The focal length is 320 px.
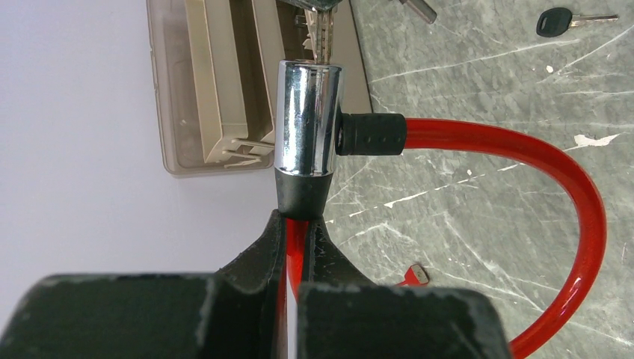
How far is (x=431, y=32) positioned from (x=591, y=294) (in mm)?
365

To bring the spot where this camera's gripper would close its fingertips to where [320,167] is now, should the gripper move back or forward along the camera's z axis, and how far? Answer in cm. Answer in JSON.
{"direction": "back", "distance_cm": 3.0}

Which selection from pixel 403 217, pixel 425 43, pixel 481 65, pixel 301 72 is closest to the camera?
pixel 301 72

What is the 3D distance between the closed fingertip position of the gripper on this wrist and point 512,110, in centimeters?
32.9

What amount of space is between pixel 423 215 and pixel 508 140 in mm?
375

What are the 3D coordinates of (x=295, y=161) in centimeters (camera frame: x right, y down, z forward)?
(-0.7, -0.7, 11.8)

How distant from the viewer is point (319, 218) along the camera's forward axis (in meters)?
0.129

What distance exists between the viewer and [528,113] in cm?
34.9

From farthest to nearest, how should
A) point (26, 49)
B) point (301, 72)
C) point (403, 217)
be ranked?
point (26, 49)
point (403, 217)
point (301, 72)

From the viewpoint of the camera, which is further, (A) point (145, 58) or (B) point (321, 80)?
(A) point (145, 58)

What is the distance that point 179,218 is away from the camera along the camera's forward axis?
0.670 metres

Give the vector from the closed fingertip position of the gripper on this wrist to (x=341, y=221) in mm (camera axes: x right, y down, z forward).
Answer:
(60, 67, 541)

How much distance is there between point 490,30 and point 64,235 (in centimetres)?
74.2

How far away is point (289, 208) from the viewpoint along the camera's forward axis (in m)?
0.127

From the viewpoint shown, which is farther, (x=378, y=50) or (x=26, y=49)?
(x=26, y=49)

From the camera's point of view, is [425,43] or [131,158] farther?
[131,158]

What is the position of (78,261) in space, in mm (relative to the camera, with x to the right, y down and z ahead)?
(-428, 144, 576)

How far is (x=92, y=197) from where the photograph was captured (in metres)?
0.608

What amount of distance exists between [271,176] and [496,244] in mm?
522

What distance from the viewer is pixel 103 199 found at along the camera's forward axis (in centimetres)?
61.5

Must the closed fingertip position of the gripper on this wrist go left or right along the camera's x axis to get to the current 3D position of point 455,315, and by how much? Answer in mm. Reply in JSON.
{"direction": "right", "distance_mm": 20}

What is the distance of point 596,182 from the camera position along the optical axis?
30.3 cm

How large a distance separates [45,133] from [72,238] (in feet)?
0.669

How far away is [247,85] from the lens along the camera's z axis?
0.569 m

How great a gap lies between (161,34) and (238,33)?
0.728ft

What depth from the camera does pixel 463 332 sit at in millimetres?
31

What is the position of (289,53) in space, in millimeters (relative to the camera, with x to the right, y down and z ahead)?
(-47, -225, 567)
